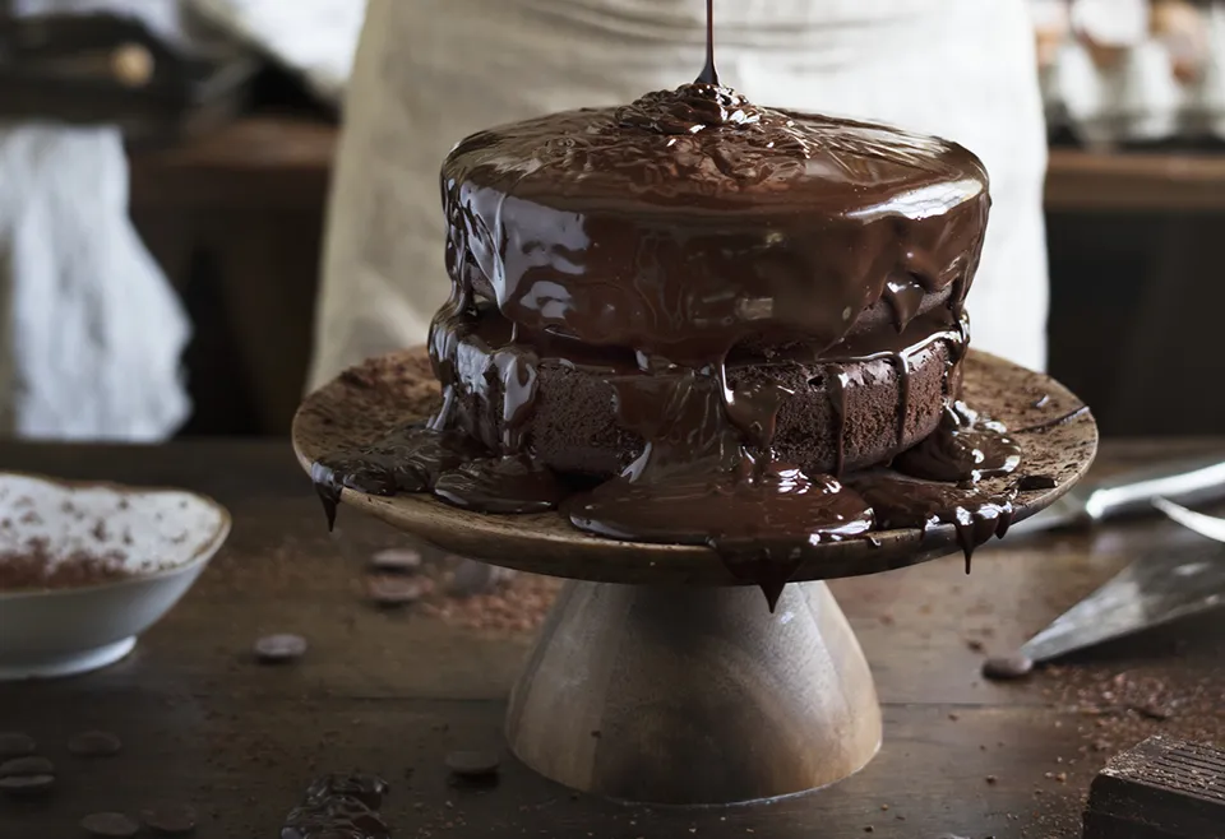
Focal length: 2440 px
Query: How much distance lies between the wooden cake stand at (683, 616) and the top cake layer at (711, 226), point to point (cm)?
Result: 16.1
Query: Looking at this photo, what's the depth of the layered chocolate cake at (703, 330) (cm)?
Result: 85.5
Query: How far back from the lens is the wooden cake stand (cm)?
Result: 92.1
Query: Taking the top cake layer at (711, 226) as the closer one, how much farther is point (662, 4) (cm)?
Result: 45.8
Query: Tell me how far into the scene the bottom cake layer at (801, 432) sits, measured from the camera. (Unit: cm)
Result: 88.0
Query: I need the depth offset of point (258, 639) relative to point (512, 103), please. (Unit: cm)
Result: -31.0
